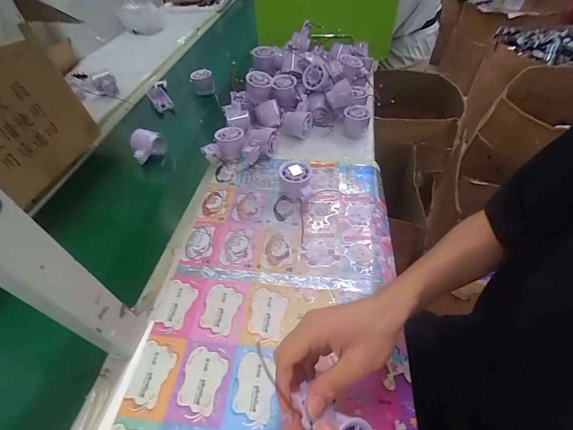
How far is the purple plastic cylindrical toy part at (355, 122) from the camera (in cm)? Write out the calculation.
Edges: (356, 104), (356, 139)
Physical size ≈ 7.7 cm
Size in pixels = 139 - 104 = 35 px
Focal length ≈ 310 px
Depth = focal length * physical size / size in pixels = 310 * 7.7 / 35 = 68.2 cm
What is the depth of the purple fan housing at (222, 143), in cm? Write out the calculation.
Edges: (200, 148), (242, 148)
Physical size ≈ 8.7 cm
Size in pixels = 242 - 200 = 42 px
Depth = focal length * physical size / size in pixels = 310 * 8.7 / 42 = 64.2 cm
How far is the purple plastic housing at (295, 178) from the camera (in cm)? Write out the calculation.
Edges: (295, 160), (295, 201)
Physical size ≈ 7.4 cm
Size in pixels = 201 - 160 = 41 px
Depth = focal length * physical size / size in pixels = 310 * 7.4 / 41 = 56.0 cm
